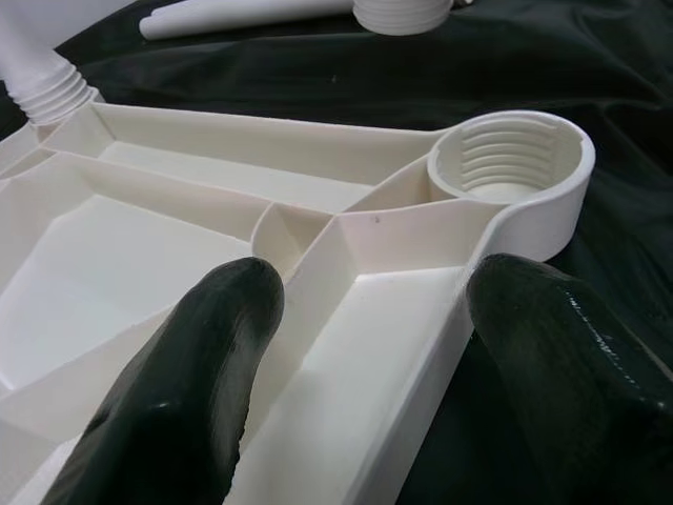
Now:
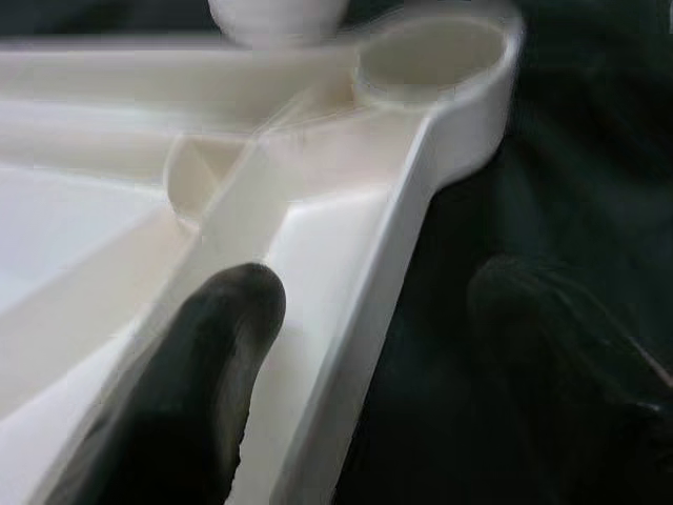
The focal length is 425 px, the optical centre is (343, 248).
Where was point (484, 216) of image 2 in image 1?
hidden
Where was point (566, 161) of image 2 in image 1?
hidden
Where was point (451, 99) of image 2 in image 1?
moved
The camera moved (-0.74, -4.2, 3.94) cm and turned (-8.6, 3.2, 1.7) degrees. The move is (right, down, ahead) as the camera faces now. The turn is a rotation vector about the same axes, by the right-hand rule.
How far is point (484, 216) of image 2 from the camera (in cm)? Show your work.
In image 1: hidden, so can't triangulate
Depth by eye ~ 15.6 cm
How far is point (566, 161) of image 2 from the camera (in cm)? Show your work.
In image 1: hidden, so can't triangulate
Depth by eye ~ 16.1 cm
